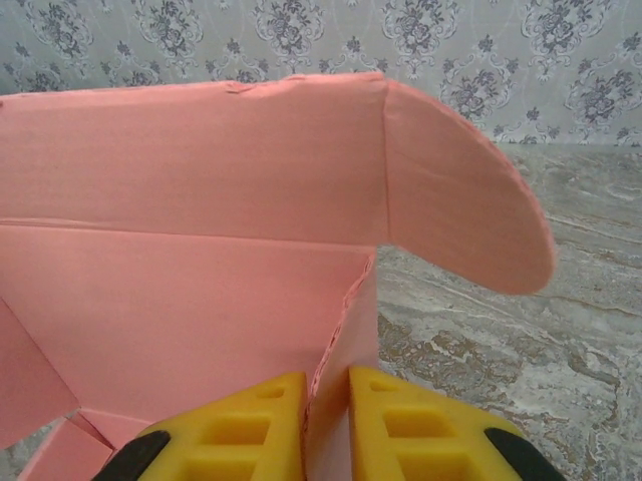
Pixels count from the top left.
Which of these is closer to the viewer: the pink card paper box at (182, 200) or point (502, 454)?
point (502, 454)
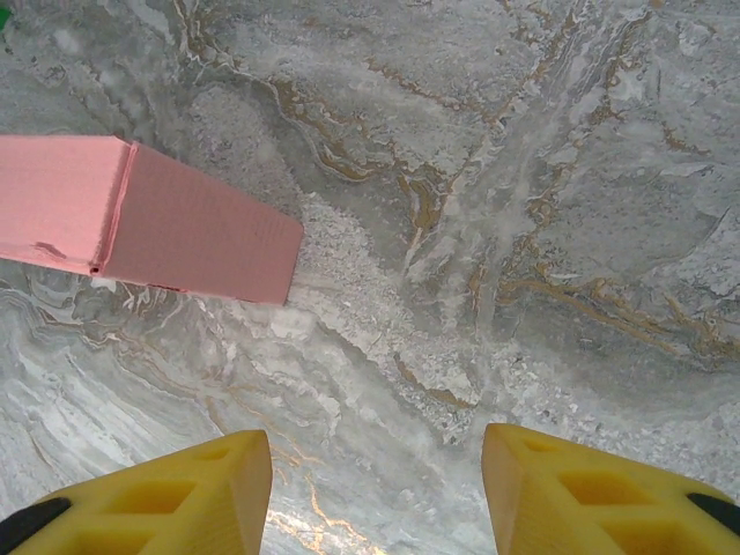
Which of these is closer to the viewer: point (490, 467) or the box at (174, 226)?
point (490, 467)
